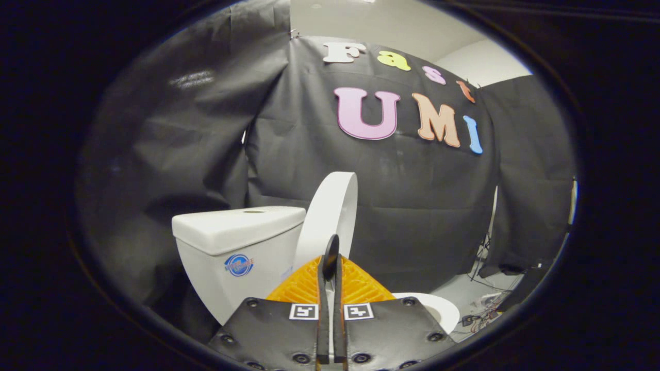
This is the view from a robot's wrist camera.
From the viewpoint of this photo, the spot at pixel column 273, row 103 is 24.2 in away.
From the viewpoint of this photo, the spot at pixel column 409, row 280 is 25.3 in away.
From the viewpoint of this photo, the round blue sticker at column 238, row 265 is 7.2 in away.
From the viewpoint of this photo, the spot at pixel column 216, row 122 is 14.5 in away.
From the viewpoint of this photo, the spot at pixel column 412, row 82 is 26.6 in away.
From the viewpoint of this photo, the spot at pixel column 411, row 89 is 26.3 in away.
